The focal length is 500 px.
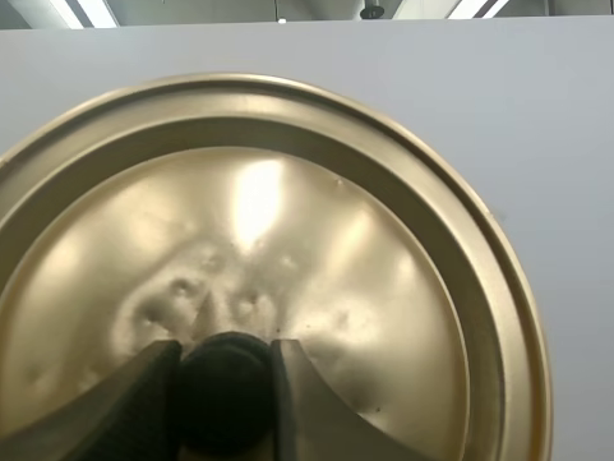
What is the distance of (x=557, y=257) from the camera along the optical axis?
43.1 cm

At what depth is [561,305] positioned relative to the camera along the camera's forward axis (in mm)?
428

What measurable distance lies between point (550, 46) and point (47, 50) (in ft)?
1.481

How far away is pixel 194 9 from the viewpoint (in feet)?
9.653

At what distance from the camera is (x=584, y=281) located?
1.415ft

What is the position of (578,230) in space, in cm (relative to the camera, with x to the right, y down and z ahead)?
(23.2, 0.0, 43.6)

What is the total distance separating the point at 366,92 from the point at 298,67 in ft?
0.212

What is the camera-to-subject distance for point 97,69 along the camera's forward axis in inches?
16.59

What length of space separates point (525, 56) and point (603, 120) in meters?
0.089

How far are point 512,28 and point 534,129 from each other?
99 millimetres

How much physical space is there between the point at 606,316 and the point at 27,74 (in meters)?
0.537

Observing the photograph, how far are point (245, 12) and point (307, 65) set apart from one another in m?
2.800

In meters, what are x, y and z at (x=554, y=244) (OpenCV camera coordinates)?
(0.210, 0.012, 0.432)

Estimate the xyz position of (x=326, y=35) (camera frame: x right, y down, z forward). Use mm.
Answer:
(17, -175, 447)

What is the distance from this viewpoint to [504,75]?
457 mm

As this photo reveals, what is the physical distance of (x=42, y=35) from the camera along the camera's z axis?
0.422 m

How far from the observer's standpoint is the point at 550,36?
469mm

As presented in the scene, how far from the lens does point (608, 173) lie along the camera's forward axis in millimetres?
447
